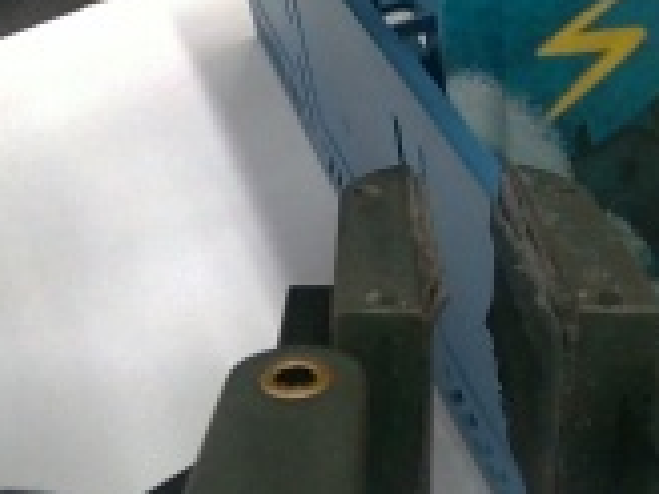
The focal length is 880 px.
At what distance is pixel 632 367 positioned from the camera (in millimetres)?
73

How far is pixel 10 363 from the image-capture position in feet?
0.744

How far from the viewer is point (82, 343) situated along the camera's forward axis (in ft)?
0.744

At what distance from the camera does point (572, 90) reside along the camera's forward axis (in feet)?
0.450

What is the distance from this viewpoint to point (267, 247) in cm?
24.0

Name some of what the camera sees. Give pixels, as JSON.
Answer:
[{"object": "rack", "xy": [335, 50]}]

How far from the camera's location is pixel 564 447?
7.6 cm

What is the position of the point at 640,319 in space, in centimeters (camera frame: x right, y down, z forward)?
(2.6, 0.6, 7.2)

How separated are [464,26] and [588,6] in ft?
0.064

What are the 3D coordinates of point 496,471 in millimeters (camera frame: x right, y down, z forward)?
(32, 43, 170)

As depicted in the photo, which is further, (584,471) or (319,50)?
(319,50)

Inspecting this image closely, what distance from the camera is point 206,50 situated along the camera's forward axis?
0.317 metres

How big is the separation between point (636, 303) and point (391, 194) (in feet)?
0.103

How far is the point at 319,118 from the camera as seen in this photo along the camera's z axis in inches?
9.21

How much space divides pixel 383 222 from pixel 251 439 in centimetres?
3.3

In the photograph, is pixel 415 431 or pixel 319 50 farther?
pixel 319 50

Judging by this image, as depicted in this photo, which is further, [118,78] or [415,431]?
[118,78]
